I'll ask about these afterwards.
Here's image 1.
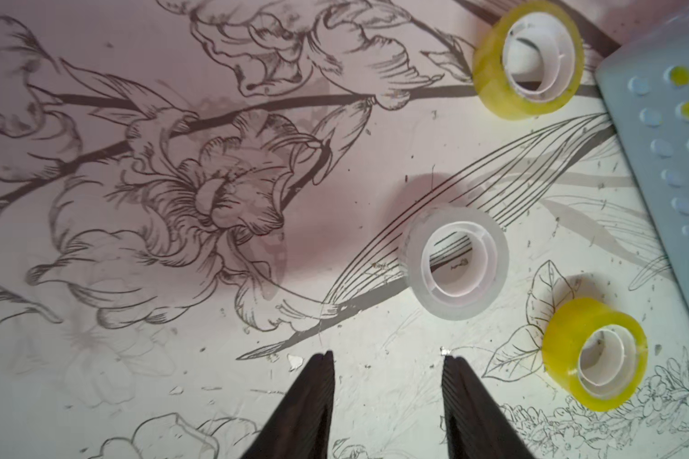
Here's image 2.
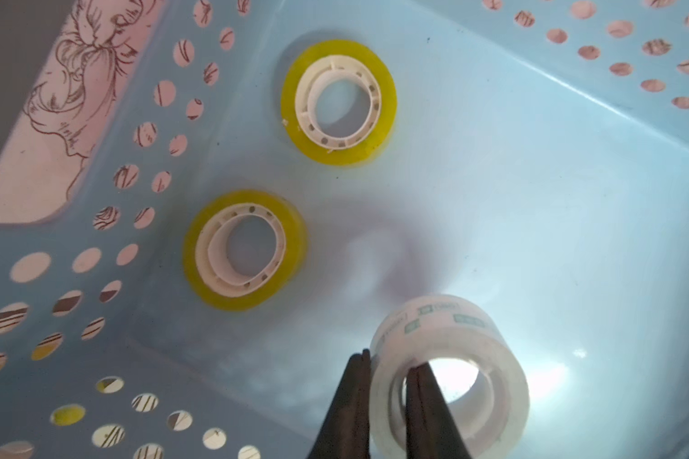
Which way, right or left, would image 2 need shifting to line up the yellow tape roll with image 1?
right
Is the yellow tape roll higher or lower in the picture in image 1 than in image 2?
lower
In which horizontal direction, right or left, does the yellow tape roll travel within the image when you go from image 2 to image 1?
right
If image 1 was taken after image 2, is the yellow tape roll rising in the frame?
no
